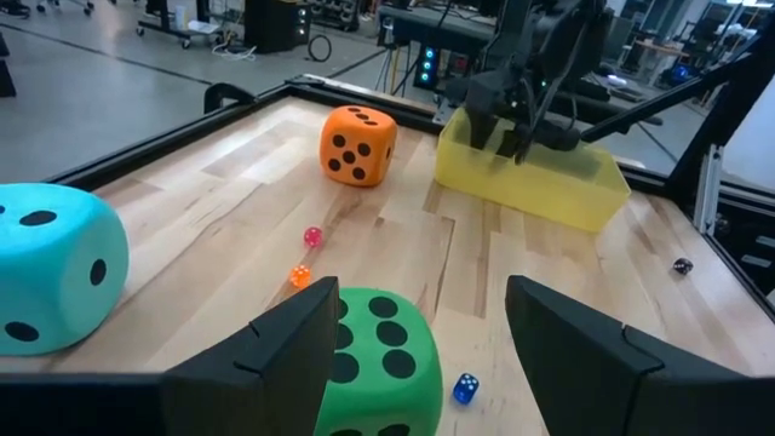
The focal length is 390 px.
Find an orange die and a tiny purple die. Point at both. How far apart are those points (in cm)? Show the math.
Orange die: pixel (359, 128), depth ≈ 47.1 cm
Tiny purple die: pixel (466, 385), depth ≈ 27.3 cm
Difference across the image ≈ 24.3 cm
Depth difference = 47.1 - 27.3 = 19.8 cm
Straight-line distance = √(difference across the image² + depth difference²) = √(24.3² + 19.8²) = 31.3 cm
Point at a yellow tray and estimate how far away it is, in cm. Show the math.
Position in the image: (566, 187)
Edge pixels: (439, 142), (625, 199)
Size in pixels = √((625 - 439)² + (199 - 142)²) = 195 px
Physical size ≈ 24.5 cm
Distance from the camera = focal length · physical size / size in pixels = 390 · 24.5 / 195 = 49.0 cm
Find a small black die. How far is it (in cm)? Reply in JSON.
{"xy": [682, 265], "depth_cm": 47.8}
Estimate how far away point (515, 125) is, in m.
0.494
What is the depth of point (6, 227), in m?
0.222
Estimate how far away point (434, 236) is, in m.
0.444
